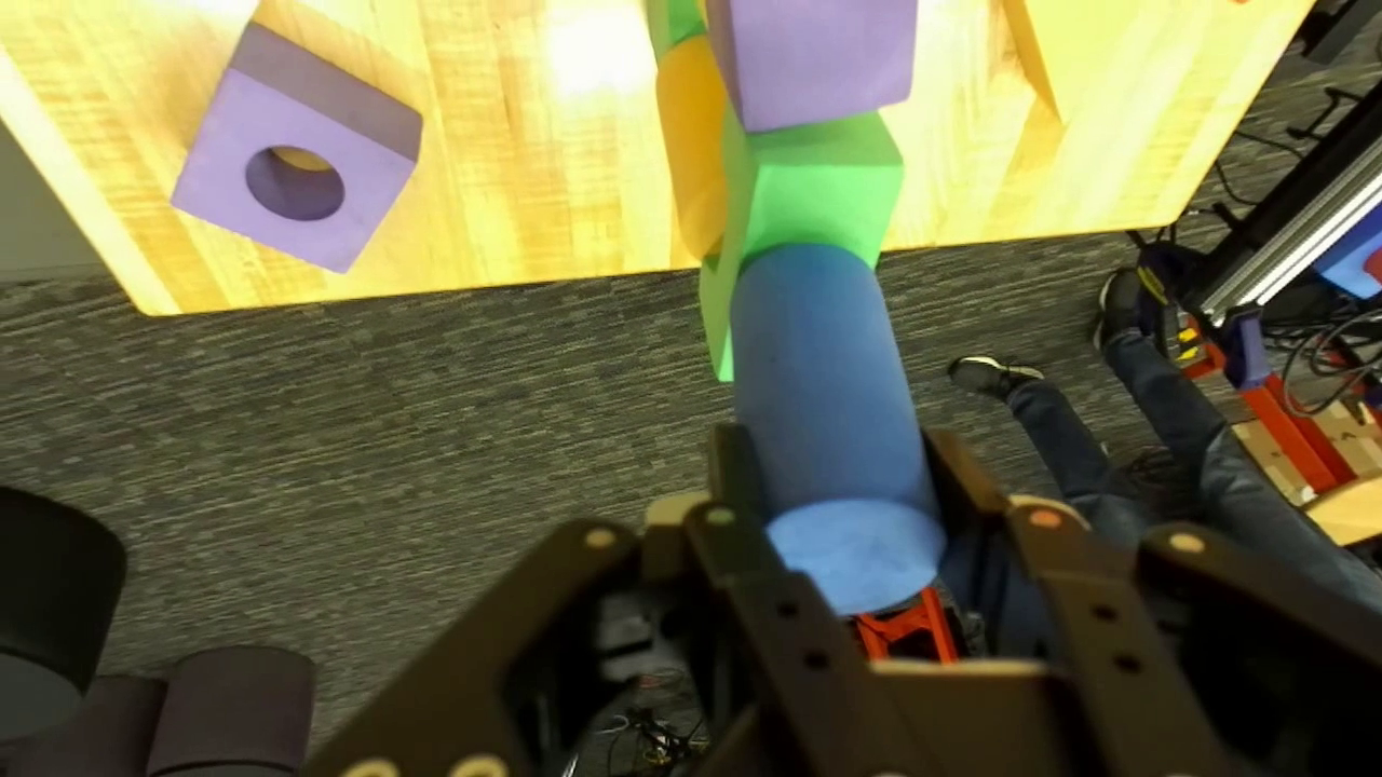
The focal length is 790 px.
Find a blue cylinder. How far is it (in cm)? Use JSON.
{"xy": [823, 397], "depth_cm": 15.9}
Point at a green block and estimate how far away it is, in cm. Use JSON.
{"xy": [813, 174], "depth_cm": 18.2}
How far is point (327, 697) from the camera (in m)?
3.791
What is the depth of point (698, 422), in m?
2.486
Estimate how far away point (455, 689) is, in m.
0.087
